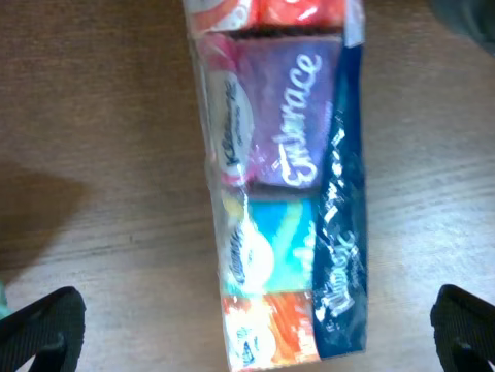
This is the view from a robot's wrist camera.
Q: How much distance separates the camera from the teal wipes packet at [271, 238] in mm?
A: 131
Q: Which way, and how far, should the hand shift sideways to be centered on the teal wipes packet at [271, 238] in mm? Count left as positive.
A: -1
